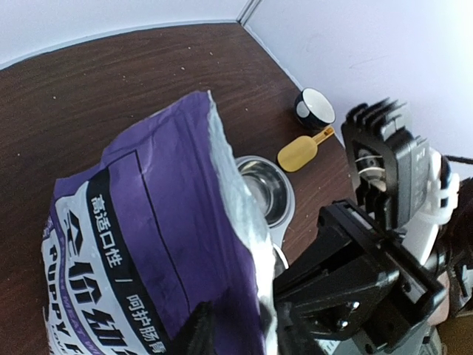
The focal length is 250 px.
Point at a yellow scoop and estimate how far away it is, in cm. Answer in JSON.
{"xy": [301, 151], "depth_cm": 53.4}
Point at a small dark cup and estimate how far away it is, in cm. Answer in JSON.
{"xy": [312, 107], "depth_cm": 57.6}
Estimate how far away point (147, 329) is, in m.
0.107
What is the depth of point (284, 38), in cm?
70.2
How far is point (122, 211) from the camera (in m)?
0.103
